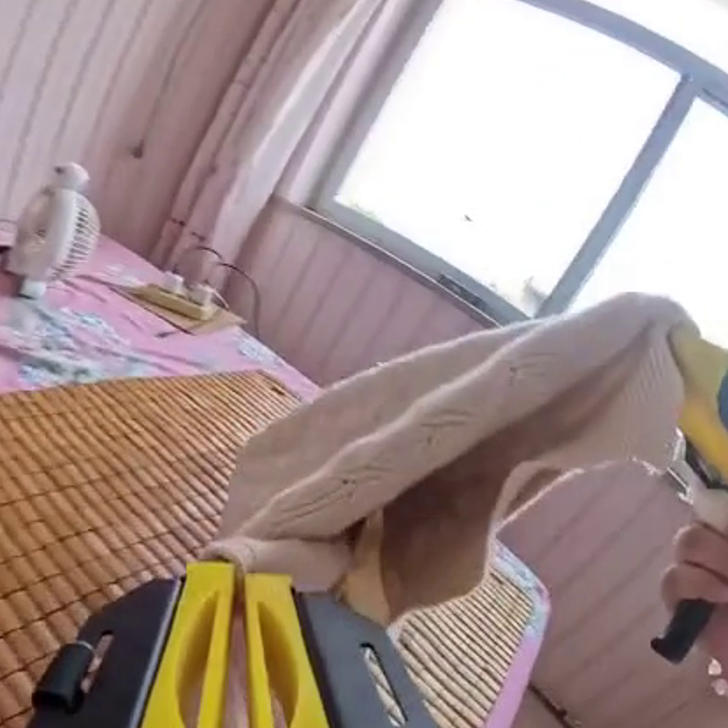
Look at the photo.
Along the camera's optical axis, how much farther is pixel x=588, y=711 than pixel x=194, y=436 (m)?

0.69 metres

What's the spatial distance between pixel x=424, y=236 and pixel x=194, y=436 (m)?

1.51 metres

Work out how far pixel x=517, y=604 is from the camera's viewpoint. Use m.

0.94 metres

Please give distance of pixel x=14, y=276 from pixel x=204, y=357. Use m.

0.55 metres

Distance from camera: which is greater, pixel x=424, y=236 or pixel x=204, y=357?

pixel x=424, y=236

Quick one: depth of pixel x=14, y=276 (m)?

1.11 metres

